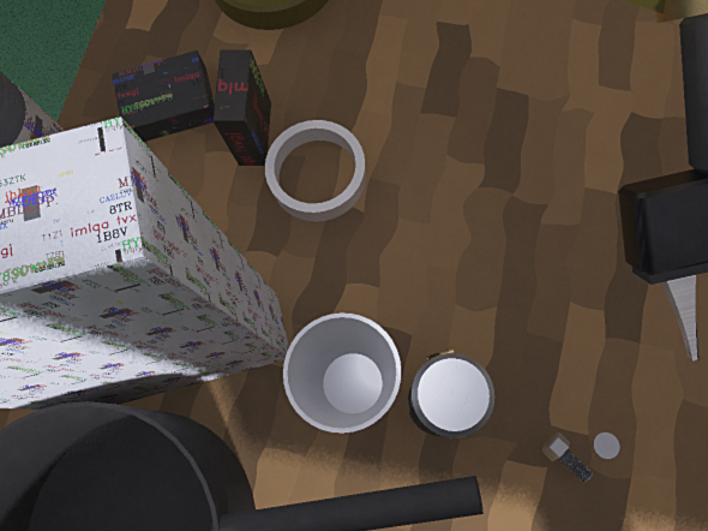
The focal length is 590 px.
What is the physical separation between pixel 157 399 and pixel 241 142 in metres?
0.24

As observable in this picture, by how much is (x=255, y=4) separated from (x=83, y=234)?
0.44 metres

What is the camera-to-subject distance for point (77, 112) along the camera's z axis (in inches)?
23.71

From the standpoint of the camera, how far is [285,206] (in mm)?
540

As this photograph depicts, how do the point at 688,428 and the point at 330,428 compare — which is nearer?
the point at 330,428

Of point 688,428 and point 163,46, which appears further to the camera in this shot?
point 163,46

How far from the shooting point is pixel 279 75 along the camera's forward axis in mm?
598

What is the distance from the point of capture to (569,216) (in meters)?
0.54

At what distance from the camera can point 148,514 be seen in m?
0.49

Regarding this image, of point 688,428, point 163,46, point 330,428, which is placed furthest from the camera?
point 163,46

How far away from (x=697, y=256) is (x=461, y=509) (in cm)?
19.3

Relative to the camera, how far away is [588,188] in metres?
0.54

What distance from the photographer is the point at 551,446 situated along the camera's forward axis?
0.47 metres

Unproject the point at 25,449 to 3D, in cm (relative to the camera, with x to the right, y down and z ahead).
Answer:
(-24.8, 13.9, 44.9)

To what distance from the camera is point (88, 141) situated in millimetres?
228

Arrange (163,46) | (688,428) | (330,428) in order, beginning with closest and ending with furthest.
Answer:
(330,428) < (688,428) < (163,46)

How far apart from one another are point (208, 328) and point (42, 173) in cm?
14.0

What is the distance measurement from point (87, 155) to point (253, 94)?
0.31 meters

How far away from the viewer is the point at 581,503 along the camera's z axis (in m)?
0.47

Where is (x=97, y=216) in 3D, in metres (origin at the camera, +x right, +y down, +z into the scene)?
(-0.095, -0.018, 0.219)

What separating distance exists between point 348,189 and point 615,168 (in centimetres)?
25.1

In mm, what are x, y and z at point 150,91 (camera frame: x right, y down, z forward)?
(-196, -168, 569)
